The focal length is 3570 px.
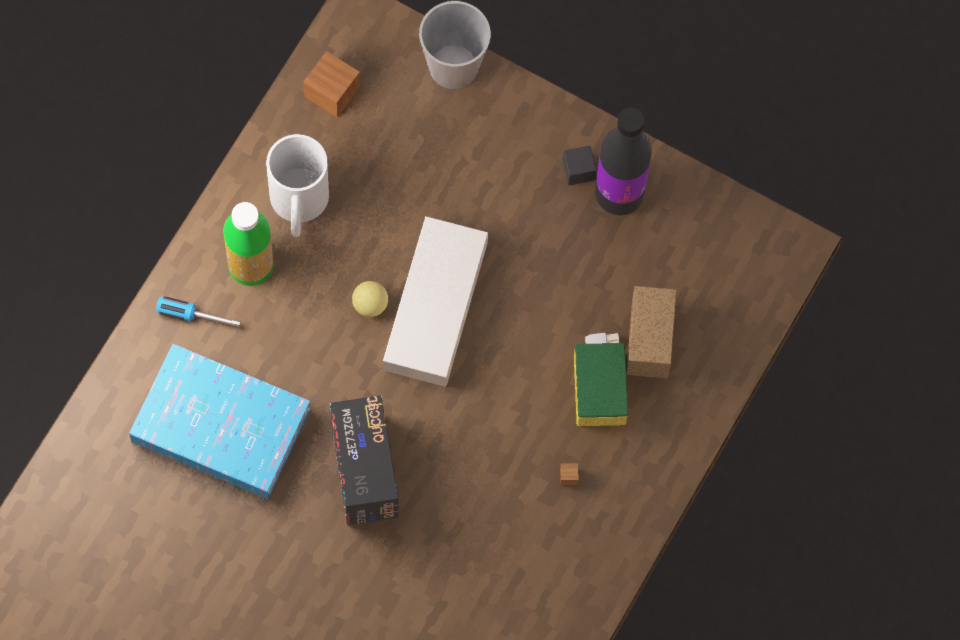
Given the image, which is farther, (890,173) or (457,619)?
(890,173)

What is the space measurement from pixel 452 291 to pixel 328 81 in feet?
1.00

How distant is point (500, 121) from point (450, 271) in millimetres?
221

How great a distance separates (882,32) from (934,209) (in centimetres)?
29.1

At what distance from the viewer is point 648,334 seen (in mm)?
4214

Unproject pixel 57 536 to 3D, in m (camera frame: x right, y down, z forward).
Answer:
(-0.494, 0.253, 4.176)

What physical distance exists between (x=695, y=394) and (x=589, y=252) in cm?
21.8

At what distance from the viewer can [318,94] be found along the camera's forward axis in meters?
4.33

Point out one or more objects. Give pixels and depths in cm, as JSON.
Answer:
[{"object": "mug", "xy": [298, 179], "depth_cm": 432.5}, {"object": "box", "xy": [651, 332], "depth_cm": 421.5}]

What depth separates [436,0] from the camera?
5.35 metres

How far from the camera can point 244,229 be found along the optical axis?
413.6 centimetres

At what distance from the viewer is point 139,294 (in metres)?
4.28

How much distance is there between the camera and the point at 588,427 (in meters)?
4.23

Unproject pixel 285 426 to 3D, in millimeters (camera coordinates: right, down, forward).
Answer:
(-228, 125, 4192)

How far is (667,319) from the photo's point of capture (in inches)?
166.17

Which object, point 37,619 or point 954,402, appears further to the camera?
point 954,402

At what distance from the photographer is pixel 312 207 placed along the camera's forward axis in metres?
4.28
